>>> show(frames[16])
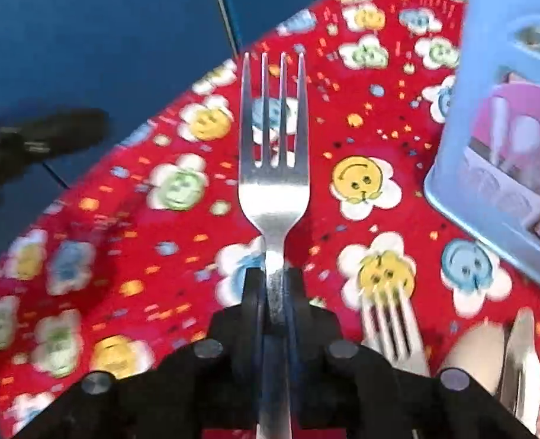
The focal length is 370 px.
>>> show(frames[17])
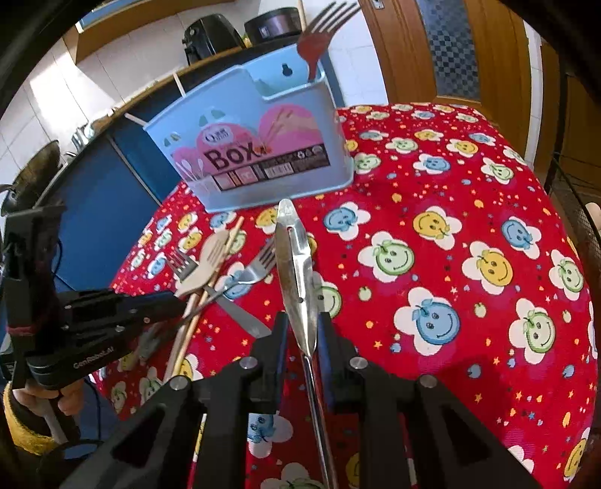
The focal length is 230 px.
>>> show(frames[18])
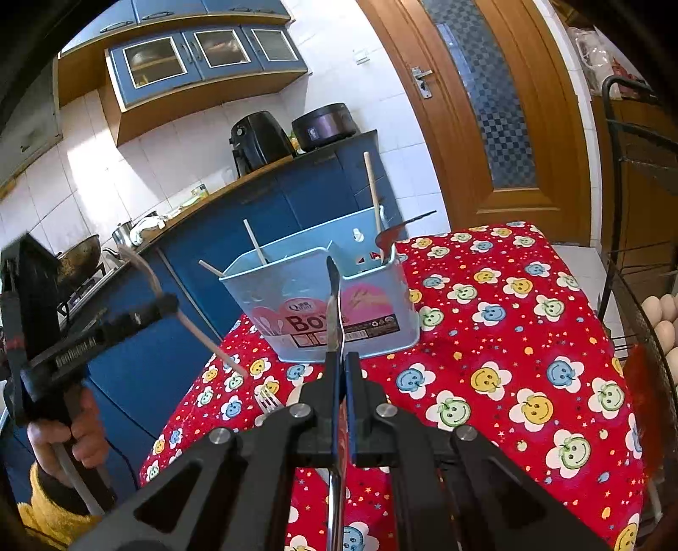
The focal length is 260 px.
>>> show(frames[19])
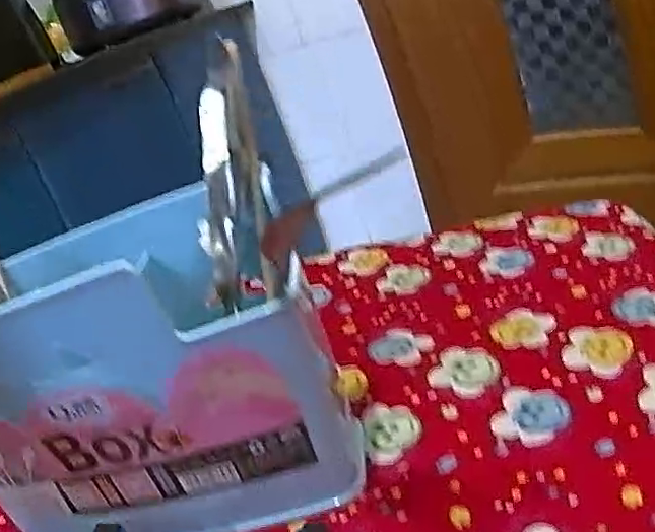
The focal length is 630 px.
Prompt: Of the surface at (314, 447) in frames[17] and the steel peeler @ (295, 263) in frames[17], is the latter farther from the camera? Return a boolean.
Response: True

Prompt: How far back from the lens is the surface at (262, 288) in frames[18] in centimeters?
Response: Roughly 26.0 centimetres.

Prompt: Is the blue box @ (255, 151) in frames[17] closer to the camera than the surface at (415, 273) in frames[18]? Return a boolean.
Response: True

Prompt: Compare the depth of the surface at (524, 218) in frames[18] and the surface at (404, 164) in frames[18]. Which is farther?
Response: The surface at (404, 164) in frames[18].

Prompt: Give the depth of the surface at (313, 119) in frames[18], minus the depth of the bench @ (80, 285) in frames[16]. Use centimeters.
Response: 89.4 centimetres.

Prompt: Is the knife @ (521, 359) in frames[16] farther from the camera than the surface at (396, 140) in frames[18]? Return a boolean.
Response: False

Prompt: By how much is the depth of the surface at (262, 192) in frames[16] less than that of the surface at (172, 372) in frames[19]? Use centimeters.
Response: 8.5 centimetres.

